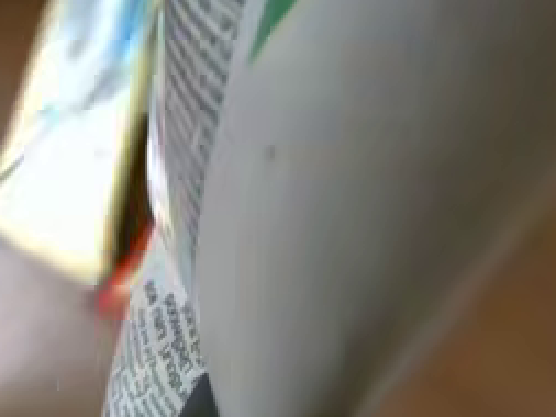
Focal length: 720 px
measured depth of pixel <539, 323>: 36.1 cm.
viewer distance to pixel <115, 192>: 43.6 cm.
measured distance pixel <108, 3> to pixel <434, 354>: 29.5 cm.
pixel <108, 3> camera range: 45.6 cm.
larger camera distance pixel <434, 354> or pixel <5, 172>: Pixel <5, 172>.
distance from camera to pixel <36, 246>: 48.4 cm.
depth of pixel <56, 273>: 48.6 cm.
